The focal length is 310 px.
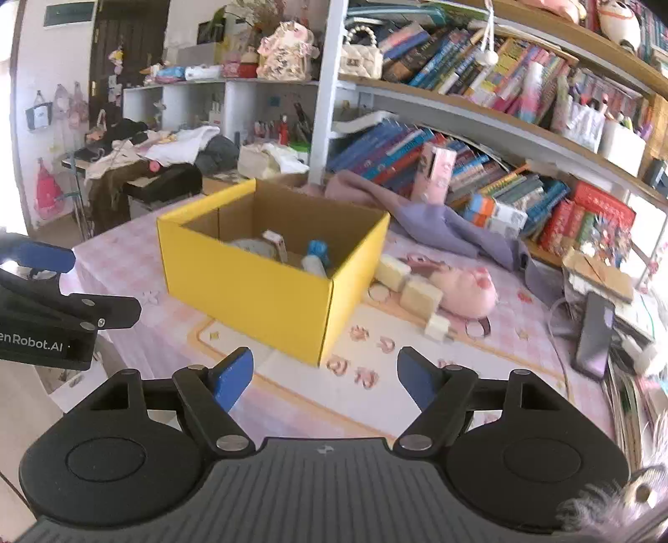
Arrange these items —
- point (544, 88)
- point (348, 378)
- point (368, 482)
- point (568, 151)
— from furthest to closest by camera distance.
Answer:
1. point (568, 151)
2. point (544, 88)
3. point (348, 378)
4. point (368, 482)

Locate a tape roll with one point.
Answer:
[251, 246]

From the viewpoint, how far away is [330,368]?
341mm

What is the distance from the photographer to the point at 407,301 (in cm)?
44.2

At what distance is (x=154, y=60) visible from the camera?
1232mm

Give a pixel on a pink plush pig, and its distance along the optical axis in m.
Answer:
(463, 288), 0.417 m

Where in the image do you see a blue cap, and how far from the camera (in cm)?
(317, 248), 47.2 cm

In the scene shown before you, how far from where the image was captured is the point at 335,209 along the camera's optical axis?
0.465 metres

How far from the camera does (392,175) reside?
30.96 inches

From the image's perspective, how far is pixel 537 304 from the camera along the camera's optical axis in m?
0.512

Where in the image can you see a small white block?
[436,325]

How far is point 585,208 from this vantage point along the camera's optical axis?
588mm

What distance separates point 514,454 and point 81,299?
0.180 metres

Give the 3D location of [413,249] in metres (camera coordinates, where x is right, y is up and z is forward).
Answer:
(0.183, 0.060, 0.620)

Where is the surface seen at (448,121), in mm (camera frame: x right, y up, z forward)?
(363, 459, 779)

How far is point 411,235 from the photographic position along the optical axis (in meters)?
0.640

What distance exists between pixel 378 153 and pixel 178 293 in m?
0.631

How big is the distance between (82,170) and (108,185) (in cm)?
34.7

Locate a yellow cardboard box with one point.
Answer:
(259,288)

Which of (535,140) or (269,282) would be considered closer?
(269,282)

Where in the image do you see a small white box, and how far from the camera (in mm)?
[275,242], 458 mm

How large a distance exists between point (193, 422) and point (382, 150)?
2.701 feet

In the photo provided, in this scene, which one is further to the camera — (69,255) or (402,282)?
(402,282)
